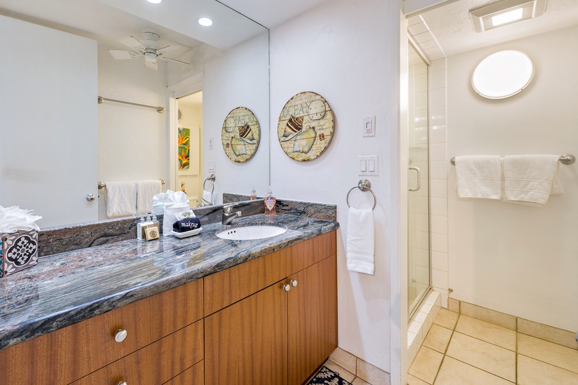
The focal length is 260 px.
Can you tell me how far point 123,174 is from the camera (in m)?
1.18

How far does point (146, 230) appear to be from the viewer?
118 cm

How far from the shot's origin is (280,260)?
1.18 metres

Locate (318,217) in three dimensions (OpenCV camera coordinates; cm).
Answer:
(19, 16, 167)

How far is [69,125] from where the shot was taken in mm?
1037

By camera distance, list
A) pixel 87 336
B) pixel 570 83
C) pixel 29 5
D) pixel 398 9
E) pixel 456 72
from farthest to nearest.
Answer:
1. pixel 456 72
2. pixel 570 83
3. pixel 398 9
4. pixel 29 5
5. pixel 87 336

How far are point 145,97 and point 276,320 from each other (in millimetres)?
1233

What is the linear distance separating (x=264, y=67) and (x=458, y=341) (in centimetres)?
244

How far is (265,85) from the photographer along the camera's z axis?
6.36ft

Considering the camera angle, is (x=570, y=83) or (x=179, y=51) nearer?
(x=179, y=51)

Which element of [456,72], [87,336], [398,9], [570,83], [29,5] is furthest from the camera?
[456,72]

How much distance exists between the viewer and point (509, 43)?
1.87 m

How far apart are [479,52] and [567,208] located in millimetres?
1288

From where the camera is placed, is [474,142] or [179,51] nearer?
[179,51]

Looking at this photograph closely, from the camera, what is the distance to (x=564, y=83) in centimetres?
170

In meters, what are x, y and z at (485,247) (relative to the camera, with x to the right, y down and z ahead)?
(1.56, 0.43, 2.03)

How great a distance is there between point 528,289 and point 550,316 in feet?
0.63

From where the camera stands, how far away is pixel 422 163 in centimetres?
206

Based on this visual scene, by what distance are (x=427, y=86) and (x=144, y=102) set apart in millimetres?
2165

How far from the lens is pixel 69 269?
860 millimetres

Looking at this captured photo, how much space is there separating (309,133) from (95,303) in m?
1.39

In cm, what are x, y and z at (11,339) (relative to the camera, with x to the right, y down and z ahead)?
(-56, 30, 52)

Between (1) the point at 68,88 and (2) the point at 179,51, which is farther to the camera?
(2) the point at 179,51
